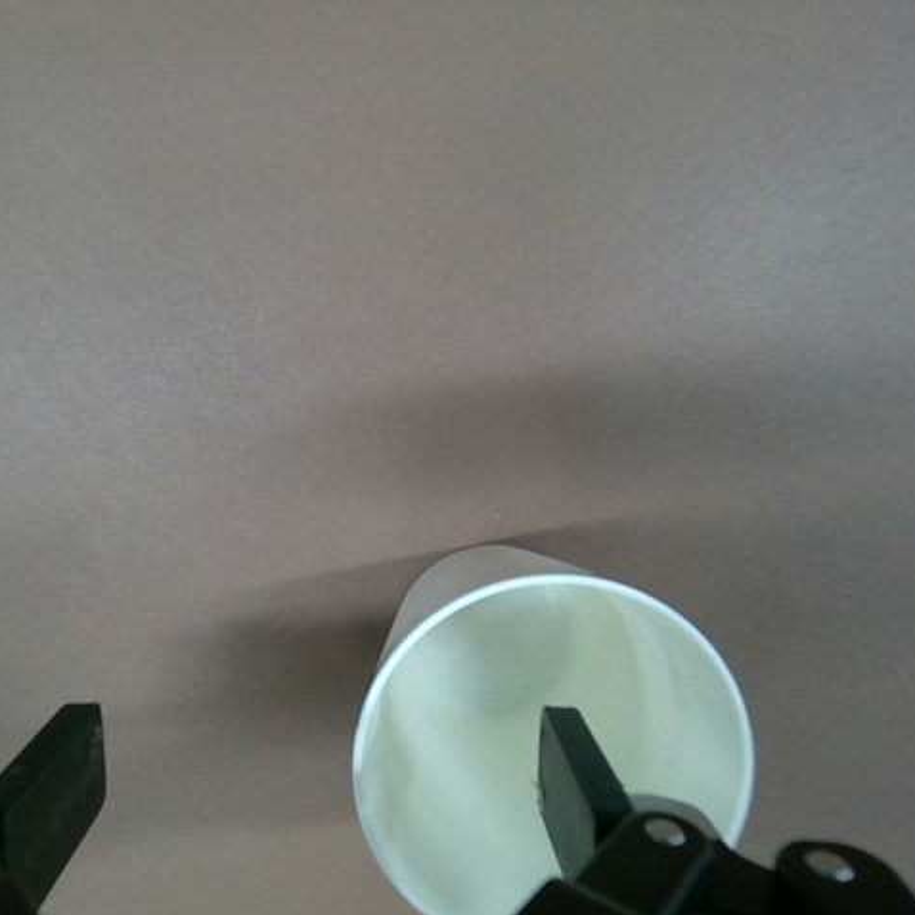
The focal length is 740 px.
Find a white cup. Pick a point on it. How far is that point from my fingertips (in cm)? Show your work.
Where the fingertips would meet: pixel (321, 748), depth: about 16.4 cm
White cup: pixel (504, 632), depth: about 22.4 cm
Ahead = object depth - fingertip depth = 22.4 - 16.4 = 6.0 cm
Right of the fingertips: about 5.1 cm
Down from the fingertips: about -1.2 cm
Straight-line distance = sqrt(ahead^2 + right^2 + down^2) = sqrt(6.0^2 + 5.1^2 + (-1.2)^2) = 8.0 cm
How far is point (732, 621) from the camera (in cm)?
22.3
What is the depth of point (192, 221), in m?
0.214
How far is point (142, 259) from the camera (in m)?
0.215
